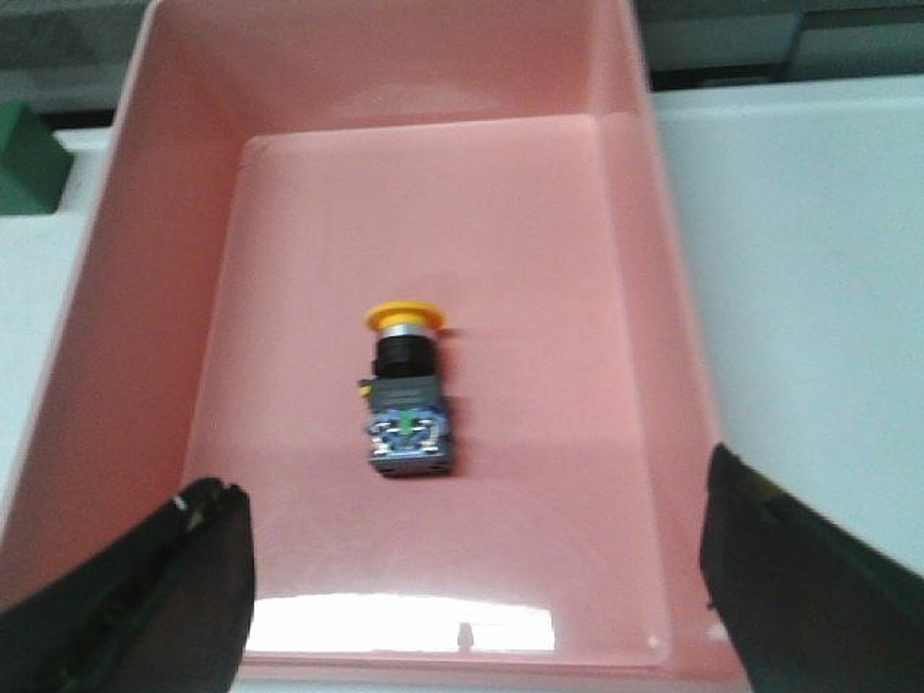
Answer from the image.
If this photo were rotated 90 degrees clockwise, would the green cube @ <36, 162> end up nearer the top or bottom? top
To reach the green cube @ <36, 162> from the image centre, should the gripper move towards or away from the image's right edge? away from
